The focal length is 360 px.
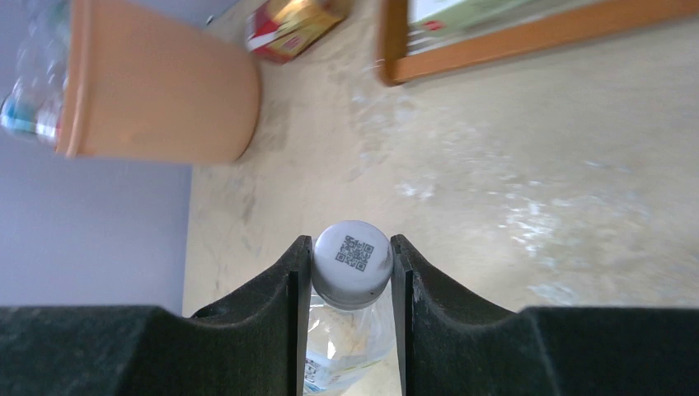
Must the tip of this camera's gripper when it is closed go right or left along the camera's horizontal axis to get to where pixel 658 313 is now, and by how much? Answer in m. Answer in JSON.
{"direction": "right", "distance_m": 0.031}

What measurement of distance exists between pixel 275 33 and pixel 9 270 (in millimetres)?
642

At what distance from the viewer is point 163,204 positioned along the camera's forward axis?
79.0 centimetres

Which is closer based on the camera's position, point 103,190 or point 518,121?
point 518,121

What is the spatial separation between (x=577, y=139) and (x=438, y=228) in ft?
0.428

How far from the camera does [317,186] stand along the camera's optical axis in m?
0.457

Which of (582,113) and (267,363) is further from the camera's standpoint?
(582,113)

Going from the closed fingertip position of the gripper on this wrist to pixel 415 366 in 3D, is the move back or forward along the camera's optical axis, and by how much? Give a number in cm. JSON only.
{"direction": "back", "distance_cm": 6.0}

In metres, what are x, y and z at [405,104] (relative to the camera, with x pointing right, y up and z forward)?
(0.049, 0.099, 0.359)

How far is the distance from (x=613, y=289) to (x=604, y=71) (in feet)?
0.471

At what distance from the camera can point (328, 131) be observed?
0.448m

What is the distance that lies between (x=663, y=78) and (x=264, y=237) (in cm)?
48.8

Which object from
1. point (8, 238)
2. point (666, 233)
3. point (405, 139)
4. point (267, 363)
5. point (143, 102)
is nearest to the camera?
point (267, 363)

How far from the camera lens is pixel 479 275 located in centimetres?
29.3

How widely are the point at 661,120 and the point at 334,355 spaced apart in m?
0.234

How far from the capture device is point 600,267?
23.1 centimetres

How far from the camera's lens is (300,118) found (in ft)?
1.625

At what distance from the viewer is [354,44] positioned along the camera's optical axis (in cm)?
42.0

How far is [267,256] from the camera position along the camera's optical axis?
538 millimetres

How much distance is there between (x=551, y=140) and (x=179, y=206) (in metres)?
0.781

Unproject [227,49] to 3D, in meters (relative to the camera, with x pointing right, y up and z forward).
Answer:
(-0.203, 0.242, 0.557)

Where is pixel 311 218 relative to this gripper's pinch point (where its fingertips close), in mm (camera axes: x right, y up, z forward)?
(-57, -4, 314)

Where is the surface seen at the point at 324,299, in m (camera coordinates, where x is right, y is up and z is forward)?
(-0.012, -0.035, 0.131)

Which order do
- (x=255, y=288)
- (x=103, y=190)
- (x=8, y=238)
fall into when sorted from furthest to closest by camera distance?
(x=103, y=190) > (x=8, y=238) > (x=255, y=288)

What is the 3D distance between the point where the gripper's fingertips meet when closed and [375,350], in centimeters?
5.1

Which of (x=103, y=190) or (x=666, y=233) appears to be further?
(x=103, y=190)

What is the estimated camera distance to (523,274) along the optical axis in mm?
267
